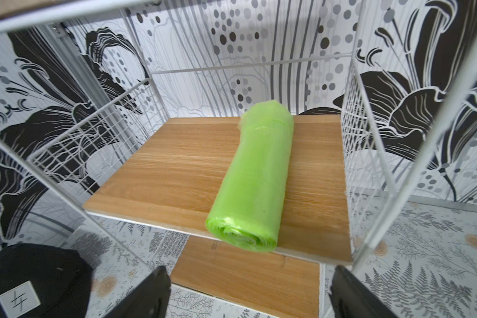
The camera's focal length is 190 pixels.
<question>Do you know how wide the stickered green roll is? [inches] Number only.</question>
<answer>2.0</answer>
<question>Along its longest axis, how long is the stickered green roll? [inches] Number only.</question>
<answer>5.6</answer>
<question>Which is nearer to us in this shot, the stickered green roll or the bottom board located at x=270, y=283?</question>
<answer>stickered green roll</answer>
